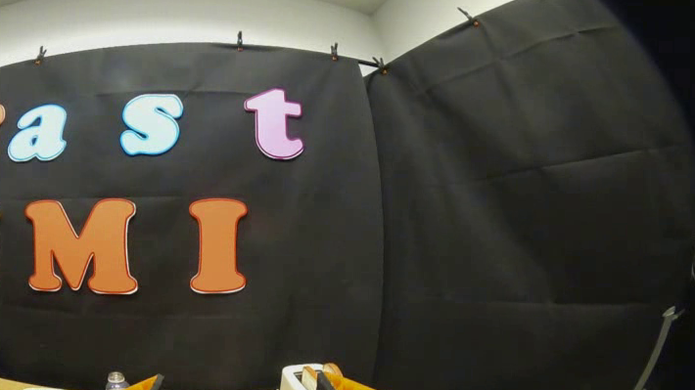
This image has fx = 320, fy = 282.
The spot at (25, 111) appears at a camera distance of 58 centimeters.
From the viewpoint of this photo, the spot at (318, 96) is 111 centimeters away.
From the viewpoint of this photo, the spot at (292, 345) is 85 centimeters away.
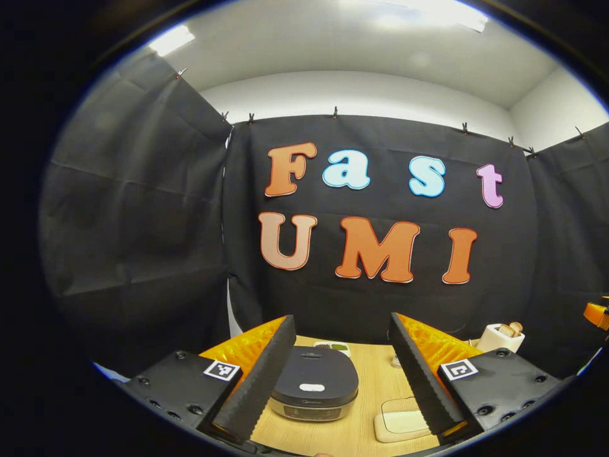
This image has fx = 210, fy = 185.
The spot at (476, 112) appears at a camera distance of 75 centimeters.
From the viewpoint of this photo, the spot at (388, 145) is 87 centimeters away.
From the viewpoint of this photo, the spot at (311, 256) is 93 centimeters away.
